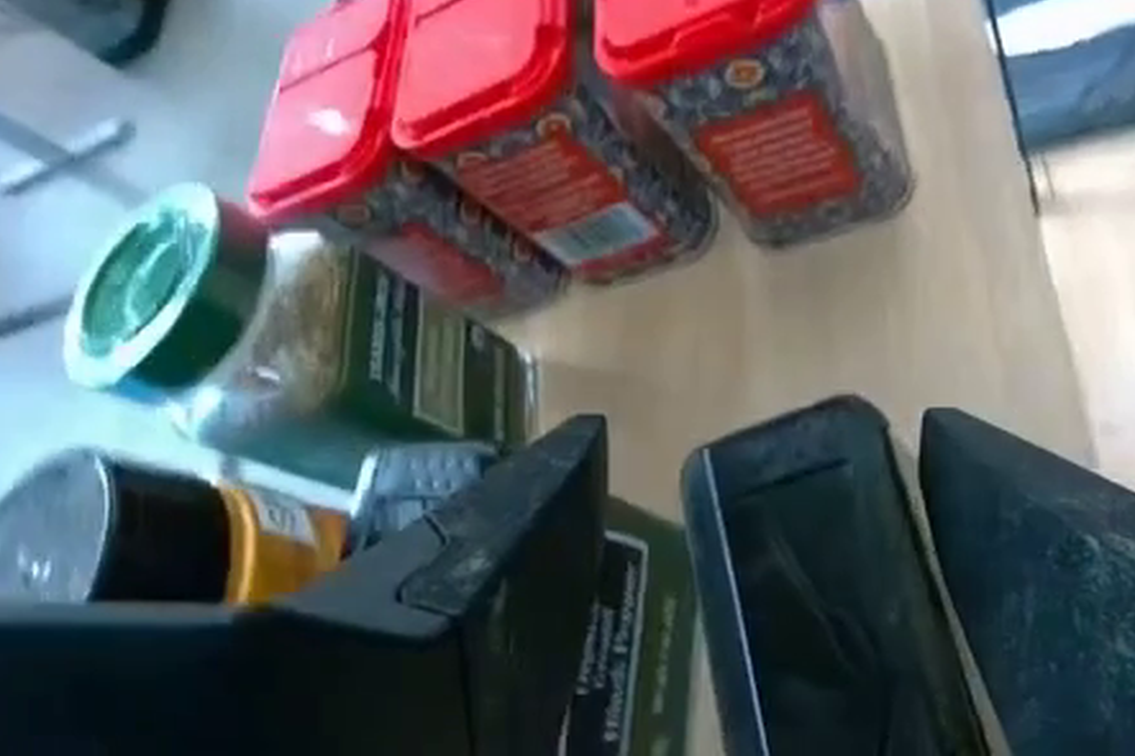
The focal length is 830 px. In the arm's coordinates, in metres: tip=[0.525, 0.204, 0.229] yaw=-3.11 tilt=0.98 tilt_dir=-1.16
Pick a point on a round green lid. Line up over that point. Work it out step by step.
Round green lid: at (175, 308)
Spot straight below the gripper: (778, 451)
Gap right in the image ≈ -0.107 m
Gap up in the image ≈ 0.037 m
Image right, in the arm's axes = (cos(yaw), sin(yaw)) = (cos(-3.11), sin(-3.11)) = (-1.000, -0.032)
Image up, in the arm's axes = (-sin(yaw), cos(yaw)) = (0.032, -1.000)
Move = gap right × image right + gap up × image up = -0.107 × (-1.000, -0.032) + 0.037 × (0.032, -1.000) = (0.108, -0.034) m
Goal = tip + move = (0.525, 0.204) + (0.108, -0.034) = (0.633, 0.170) m
Length of the move = √(0.108² + (-0.034)²) = 0.113 m
Lined up to begin with (within 0.02 m)? 0.113 ≥ 0.02, so no
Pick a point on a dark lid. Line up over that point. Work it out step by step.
Dark lid: at (114, 531)
Spot straight below the gripper: (778, 451)
Gap right in the image ≈ -0.104 m
Gap up in the image ≈ -0.004 m
Image right, in the arm's axes = (cos(yaw), sin(yaw)) = (cos(-3.11), sin(-3.11)) = (-1.000, -0.032)
Image up, in the arm's axes = (-sin(yaw), cos(yaw)) = (0.032, -1.000)
Move = gap right × image right + gap up × image up = -0.104 × (-1.000, -0.032) + (-0.004) × (0.032, -1.000) = (0.104, 0.007) m
Goal = tip + move = (0.525, 0.204) + (0.104, 0.007) = (0.629, 0.211) m
Length of the move = √(0.104² + 0.007²) = 0.104 m
Lined up to begin with (within 0.02 m)? 0.104 ≥ 0.02, so no
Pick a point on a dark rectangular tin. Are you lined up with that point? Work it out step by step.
Dark rectangular tin: at (818, 577)
Spot straight below the gripper: (778, 451)
Gap right in the image ≈ 0.004 m
Gap up in the image ≈ -0.017 m
Image right, in the arm's axes = (cos(yaw), sin(yaw)) = (cos(-3.11), sin(-3.11)) = (-1.000, -0.032)
Image up, in the arm's axes = (-sin(yaw), cos(yaw)) = (0.032, -1.000)
Move = gap right × image right + gap up × image up = 0.004 × (-1.000, -0.032) + (-0.017) × (0.032, -1.000) = (-0.005, 0.017) m
Goal = tip + move = (0.525, 0.204) + (-0.005, 0.017) = (0.520, 0.221) m
Length of the move = √((-0.005)² + 0.017²) = 0.018 m
Lined up (within 0.02 m)? 0.018 < 0.02, so yes
